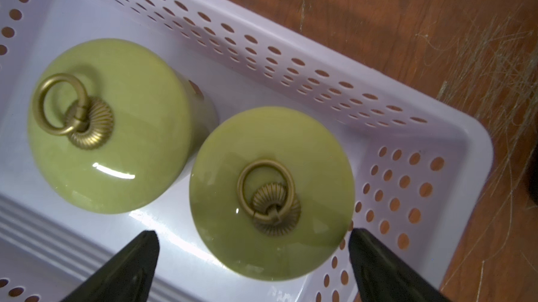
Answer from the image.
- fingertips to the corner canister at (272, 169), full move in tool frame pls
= right: 0.006 m / up: 0.035 m / forward: 0.007 m
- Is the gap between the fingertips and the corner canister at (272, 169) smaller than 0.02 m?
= no
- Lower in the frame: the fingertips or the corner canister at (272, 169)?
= the fingertips
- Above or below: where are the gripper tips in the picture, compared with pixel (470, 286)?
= above
